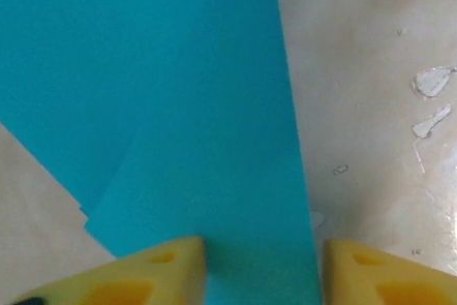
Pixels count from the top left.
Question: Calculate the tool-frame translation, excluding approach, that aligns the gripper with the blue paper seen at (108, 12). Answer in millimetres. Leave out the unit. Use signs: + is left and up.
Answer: 42, 48

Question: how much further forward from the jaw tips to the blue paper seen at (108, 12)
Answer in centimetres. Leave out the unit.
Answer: 3.9

